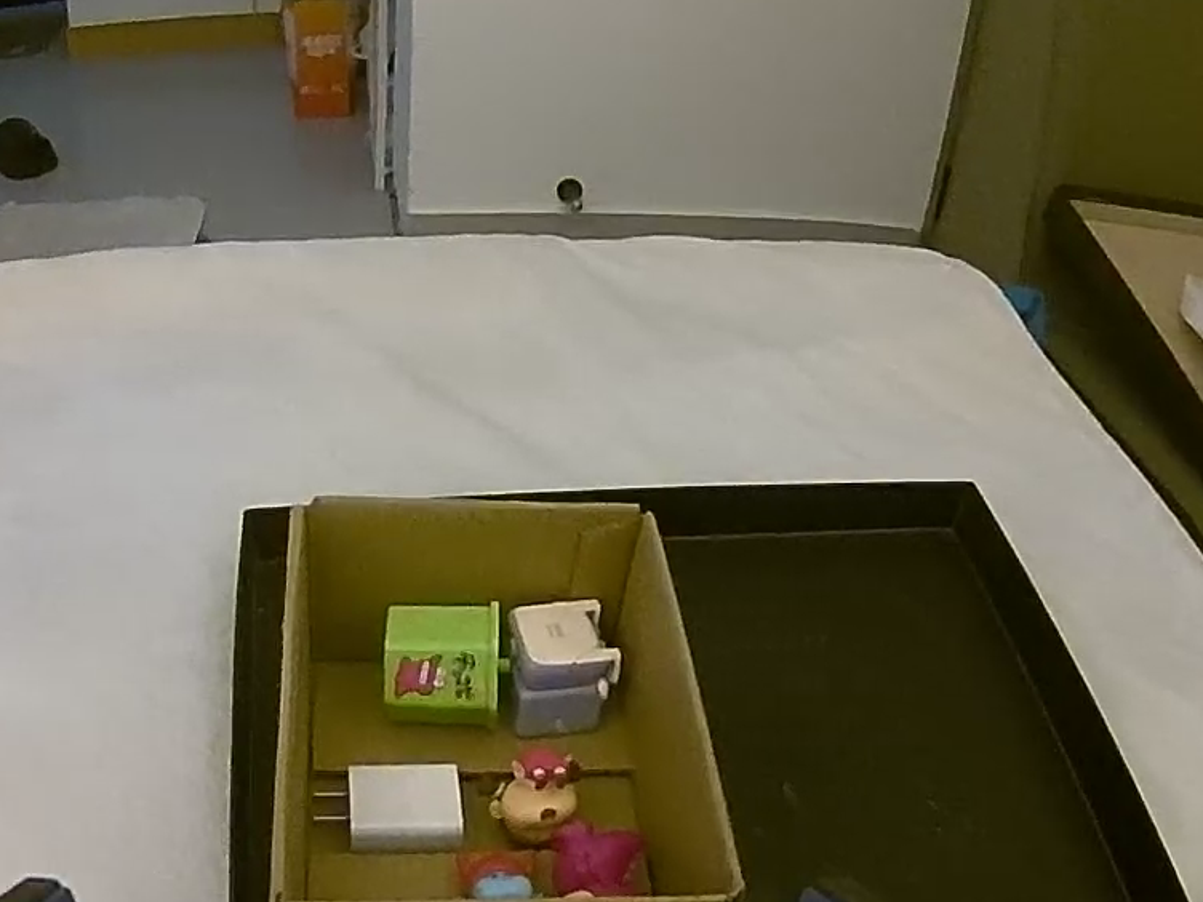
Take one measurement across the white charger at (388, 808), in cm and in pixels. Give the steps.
Physical span ≈ 4.6 cm
Endpoints: (348, 810), (463, 806)
Span in pixels = √((463 − 348)² + (810 − 806)²) = 115 px
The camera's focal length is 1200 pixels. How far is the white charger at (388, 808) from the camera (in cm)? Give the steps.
Depth = focal length × physical span ÷ span in pixels = 1200 × 4.6 ÷ 115 = 48.0 cm
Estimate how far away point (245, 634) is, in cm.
56.0
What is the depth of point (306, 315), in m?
0.820
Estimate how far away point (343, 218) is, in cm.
196.8
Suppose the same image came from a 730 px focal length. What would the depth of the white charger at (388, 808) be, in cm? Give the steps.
Depth = focal length × physical span ÷ span in pixels = 730 × 4.6 ÷ 115 = 29.2 cm
